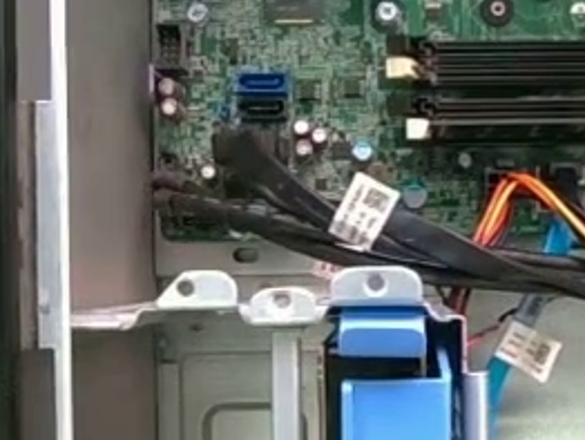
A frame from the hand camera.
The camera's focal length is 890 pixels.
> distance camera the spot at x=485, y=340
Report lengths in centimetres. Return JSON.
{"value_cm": 26.8}
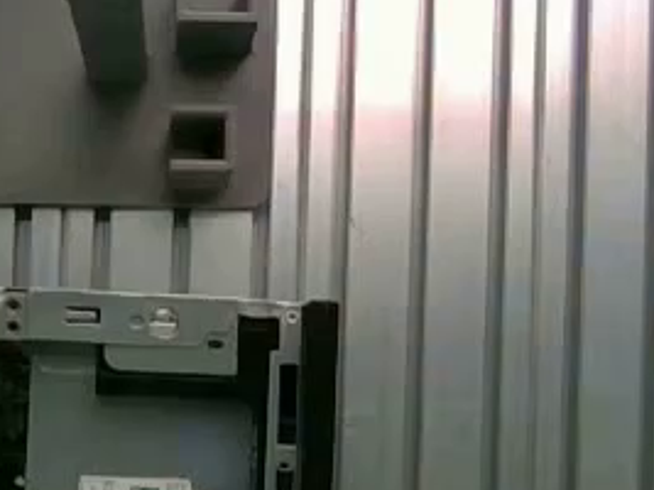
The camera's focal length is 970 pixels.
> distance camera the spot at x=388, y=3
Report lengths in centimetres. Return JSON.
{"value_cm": 51.4}
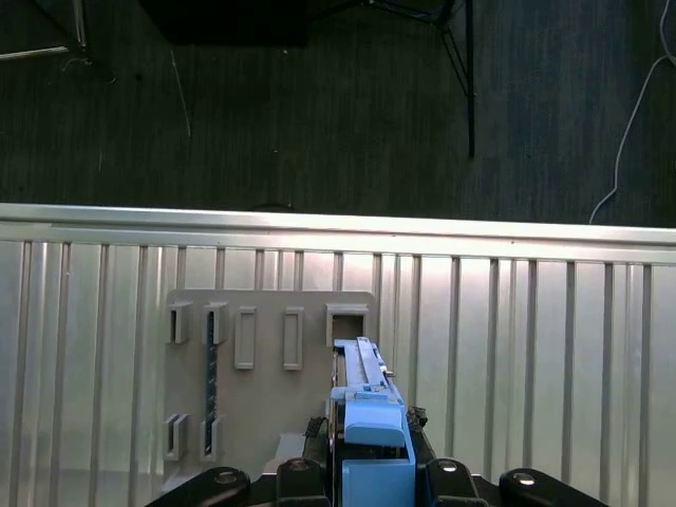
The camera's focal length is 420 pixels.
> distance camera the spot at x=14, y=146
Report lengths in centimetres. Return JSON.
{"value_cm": 119.3}
